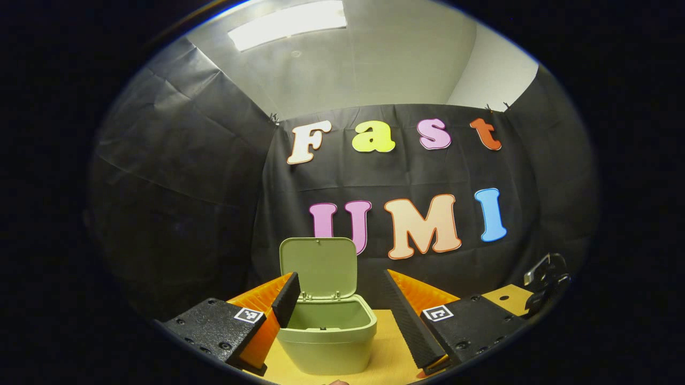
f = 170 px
How far from the camera would you say pixel <462, 104> is?
Answer: approximately 1271 millimeters
How far apart, point to point, are pixel <377, 275> and pixel <258, 90>?
Answer: approximately 2676 millimeters
How far back from the lens is pixel <348, 299>?
Answer: approximately 367 millimeters
Please tell me the depth of pixel <258, 90> as seen from the camera.
Answer: approximately 1735 millimeters
Tell me the distance from the camera to pixel <460, 92>.
Answer: approximately 1264 millimeters
what is distance of pixel <399, 198> to the camera
Answer: approximately 739 millimeters
Range to pixel <377, 275>?
Answer: approximately 698 millimeters
depth of pixel <435, 284>
Answer: approximately 611 millimeters
